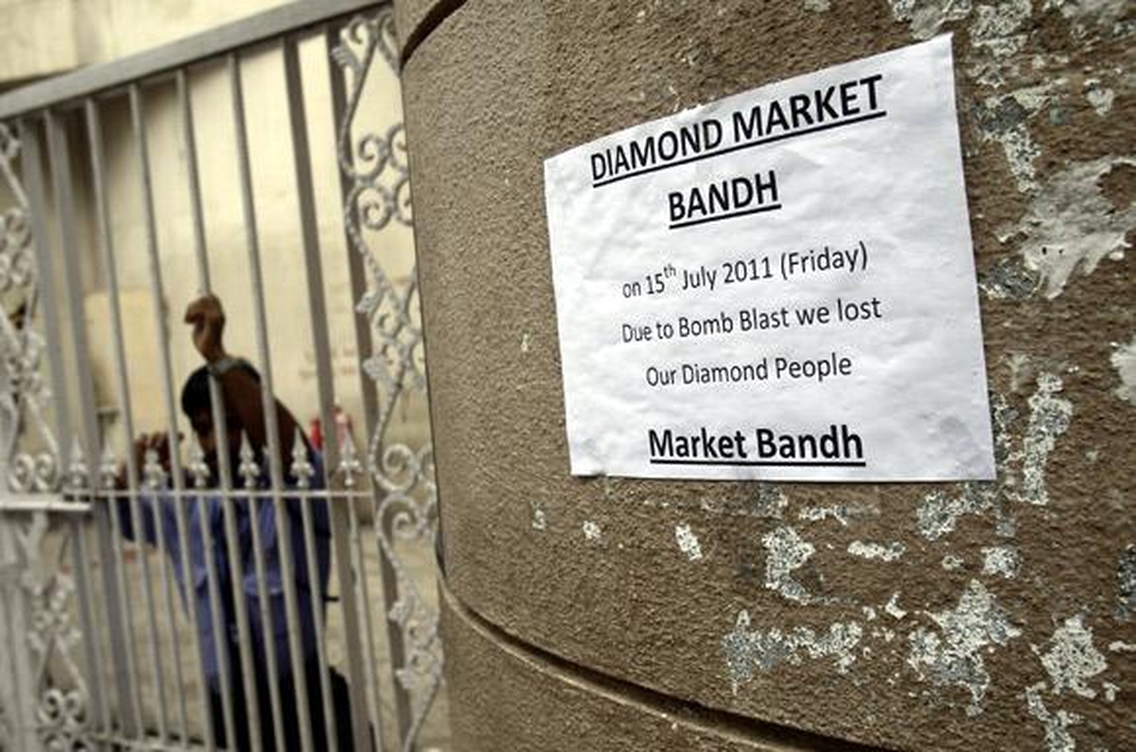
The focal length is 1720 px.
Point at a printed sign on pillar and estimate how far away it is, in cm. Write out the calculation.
Location: (776, 284)
Edge pixels: (565, 378), (964, 202)
Size in pixels = sqrt((964 - 565)**2 + (378 - 202)**2) = 436 px
True size ~ 28.0 cm
Depth = focal length * true size / size in pixels = 1720 * 28.0 / 436 = 110.5 cm
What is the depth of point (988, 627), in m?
1.052
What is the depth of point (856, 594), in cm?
109.1
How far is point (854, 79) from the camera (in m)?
1.070
